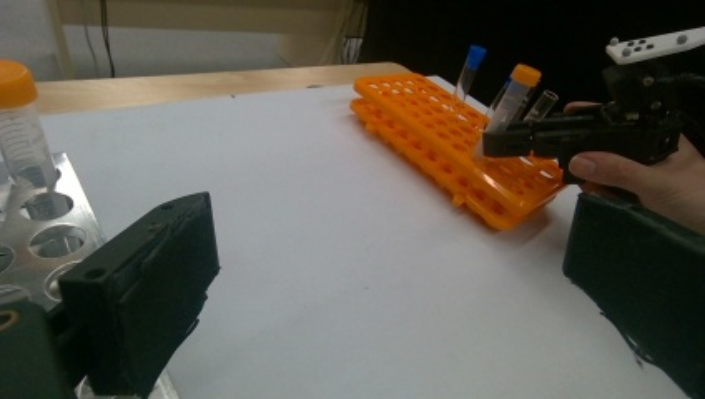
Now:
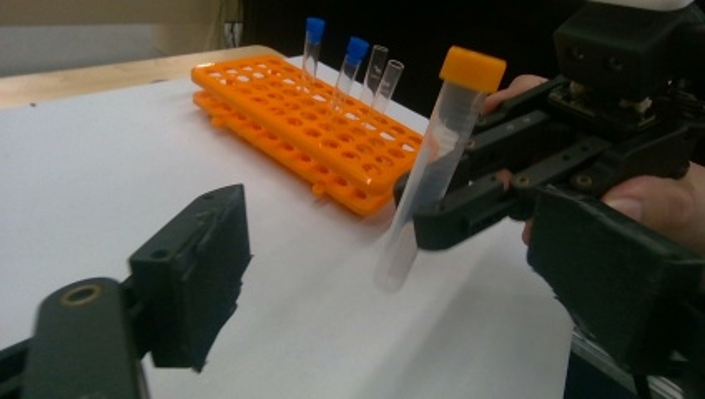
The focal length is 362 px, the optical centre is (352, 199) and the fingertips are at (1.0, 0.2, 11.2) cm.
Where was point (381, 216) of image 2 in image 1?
[515, 233]
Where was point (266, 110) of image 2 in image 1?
[419, 122]
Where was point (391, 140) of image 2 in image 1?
[530, 165]
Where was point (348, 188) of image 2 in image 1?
[486, 202]
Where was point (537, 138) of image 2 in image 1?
out of view
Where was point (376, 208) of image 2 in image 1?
[511, 225]
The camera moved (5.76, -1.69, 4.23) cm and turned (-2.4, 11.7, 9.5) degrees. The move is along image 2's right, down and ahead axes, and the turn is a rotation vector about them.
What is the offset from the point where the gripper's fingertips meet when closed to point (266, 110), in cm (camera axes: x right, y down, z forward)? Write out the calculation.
In image 1: (419, 122)
Lens distortion: small
Corrected for the turn = (419, 122) rotated by (2.4, -11.7, -9.5) degrees = (330, 103)
Parallax in x = 330 - 266 = 64 px
Pixels from centre = 330 - 352 = -22 px
Depth = (focal length * move right - pixels from centre * move ahead) / parallax = (362 * 5.76 - (-22) * 4.23) / 64 = (2085.12 - (-93.06)) / 64 = 2178.18 / 64 = 34.0 cm
Right of the camera = (x - centre x) * depth / focal length = (266 - 352) * 34.0 / 362 = -8.1 cm
Down from the camera = (y - centre y) * depth / focal length = (110 - 199) * 34.0 / 362 = -8.4 cm
Offset = (right, down, depth) - fingertips = (-8.1, -8.4, 34.0) - (1.0, 0.2, 11.2) = (-9.1, -8.6, 22.8) cm
If I closed now, would that point be between the fingertips? no
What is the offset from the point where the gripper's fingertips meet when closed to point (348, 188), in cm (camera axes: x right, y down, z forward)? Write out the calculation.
In image 1: (486, 202)
Lens distortion: small
Corrected for the turn = (486, 202) rotated by (2.4, -11.7, -9.5) degrees = (405, 172)
Parallax in x = 405 - 348 = 57 px
Pixels from centre = 405 - 352 = 53 px
Depth = (focal length * move right - pixels from centre * move ahead) / parallax = (362 * 5.76 - 53 * 4.23) / 57 = (2085.12 - 224.19) / 57 = 1860.93 / 57 = 32.6 cm
Right of the camera = (x - centre x) * depth / focal length = (348 - 352) * 32.6 / 362 = -0.4 cm
Down from the camera = (y - centre y) * depth / focal length = (188 - 199) * 32.6 / 362 = -1.0 cm
Offset = (right, down, depth) - fingertips = (-0.4, -1.0, 32.6) - (1.0, 0.2, 11.2) = (-1.4, -1.2, 21.4) cm
If I closed now, would that point be between the fingertips? no
